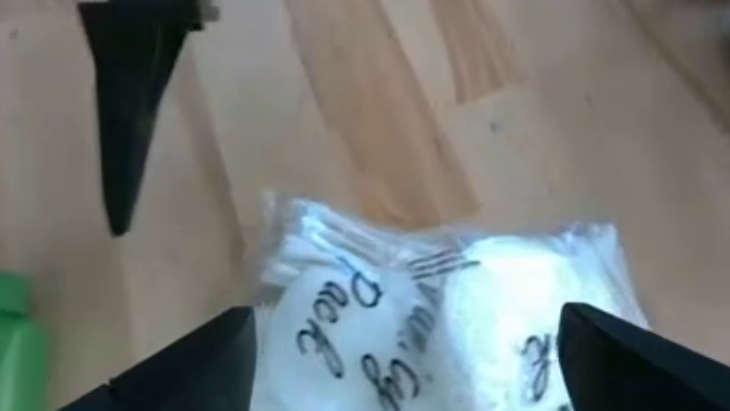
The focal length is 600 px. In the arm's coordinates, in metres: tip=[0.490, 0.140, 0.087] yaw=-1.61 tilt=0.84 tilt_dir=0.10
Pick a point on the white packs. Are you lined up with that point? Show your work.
White packs: at (434, 367)
Spot straight below the gripper: (435, 401)
Error right in the image ≈ 0.001 m
Error up in the image ≈ 0.009 m
Image right, in the arm's axes = (cos(yaw), sin(yaw)) = (cos(-1.61), sin(-1.61)) = (-0.039, -0.999)
Image up, in the arm's axes = (-sin(yaw), cos(yaw)) = (0.999, -0.039)
Move = error right × image right + error up × image up = 0.001 × (-0.039, -0.999) + 0.009 × (0.999, -0.039) = (0.009, -0.001) m
New position = tip + move = (0.490, 0.140) + (0.009, -0.001) = (0.499, 0.139) m
Distance to move = √(0.009² + (-0.001)²) = 0.009 m
Lined up (within 0.02 m)? 0.009 < 0.02, so yes
